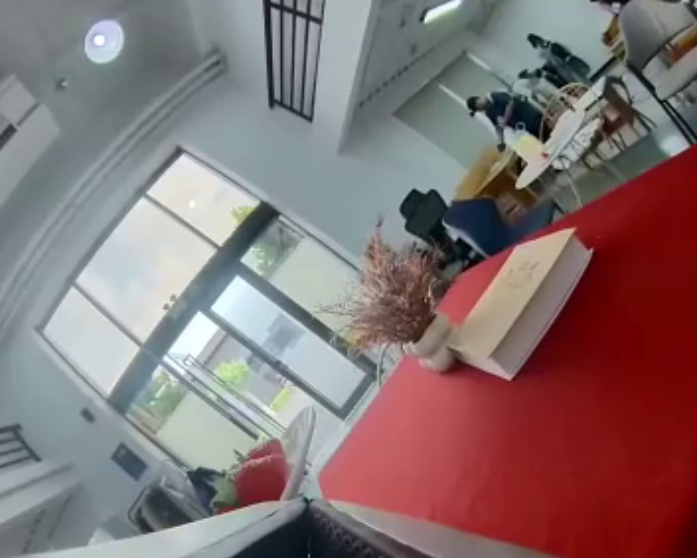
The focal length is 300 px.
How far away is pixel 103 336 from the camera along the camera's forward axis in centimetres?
317.9

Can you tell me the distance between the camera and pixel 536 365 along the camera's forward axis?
323mm

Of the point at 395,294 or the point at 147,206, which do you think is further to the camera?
the point at 147,206

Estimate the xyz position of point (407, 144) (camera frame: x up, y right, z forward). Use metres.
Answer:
(2.070, 0.912, 4.626)

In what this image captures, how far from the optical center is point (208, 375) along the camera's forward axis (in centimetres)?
335.7

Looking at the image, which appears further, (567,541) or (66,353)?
(66,353)

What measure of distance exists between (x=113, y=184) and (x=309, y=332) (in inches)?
141.19

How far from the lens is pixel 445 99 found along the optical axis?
4.958 meters

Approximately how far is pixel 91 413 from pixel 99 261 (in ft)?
6.917

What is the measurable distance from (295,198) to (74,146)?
3.297 meters

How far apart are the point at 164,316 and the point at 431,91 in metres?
5.473

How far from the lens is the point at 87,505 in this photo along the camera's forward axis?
226.7cm

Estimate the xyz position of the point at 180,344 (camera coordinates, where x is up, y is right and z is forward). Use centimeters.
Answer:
(-75.5, -214.2, 339.4)

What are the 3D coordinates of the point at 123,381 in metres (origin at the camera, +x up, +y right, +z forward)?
(-1.193, -2.921, 3.068)

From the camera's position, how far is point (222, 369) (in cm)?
341.9

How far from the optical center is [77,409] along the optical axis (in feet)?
8.809

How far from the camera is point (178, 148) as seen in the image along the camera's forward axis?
4097mm

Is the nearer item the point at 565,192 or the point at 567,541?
the point at 567,541

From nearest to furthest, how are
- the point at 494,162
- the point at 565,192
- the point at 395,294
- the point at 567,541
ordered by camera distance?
1. the point at 567,541
2. the point at 395,294
3. the point at 565,192
4. the point at 494,162

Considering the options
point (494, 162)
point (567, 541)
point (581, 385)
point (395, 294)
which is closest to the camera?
point (567, 541)

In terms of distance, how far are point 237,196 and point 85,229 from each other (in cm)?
223.8

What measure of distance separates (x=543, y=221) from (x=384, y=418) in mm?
1493

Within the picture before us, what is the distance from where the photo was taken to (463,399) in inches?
15.86
